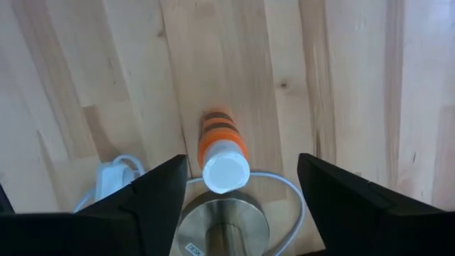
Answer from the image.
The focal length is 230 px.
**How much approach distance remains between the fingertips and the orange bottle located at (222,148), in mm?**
25 millimeters

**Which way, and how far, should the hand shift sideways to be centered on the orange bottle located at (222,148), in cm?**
1.3 centimeters to the left

